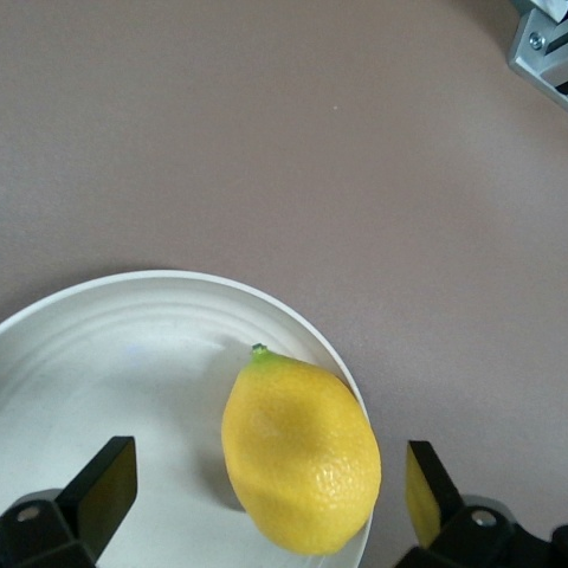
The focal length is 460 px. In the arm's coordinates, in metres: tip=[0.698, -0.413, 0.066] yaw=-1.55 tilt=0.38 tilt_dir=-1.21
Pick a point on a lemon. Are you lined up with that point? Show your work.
Lemon: pixel (301, 449)
Spot straight below the gripper: (261, 451)
Offset right in the picture ≈ 0.013 m
Offset up in the picture ≈ 0.002 m
Picture right, in the arm's axes = (cos(yaw), sin(yaw)) = (cos(-1.55), sin(-1.55)) = (0.021, -1.000)
Picture up, in the arm's axes = (-sin(yaw), cos(yaw)) = (1.000, 0.021)
Move = offset right × picture right + offset up × picture up = 0.013 × (0.021, -1.000) + 0.002 × (1.000, 0.021) = (0.002, -0.013) m
Goal = tip + move = (0.698, -0.413) + (0.002, -0.013) = (0.700, -0.426) m
Length of the move = √(0.002² + (-0.013)²) = 0.013 m
Lined up (within 0.02 m)? 0.013 < 0.02, so yes
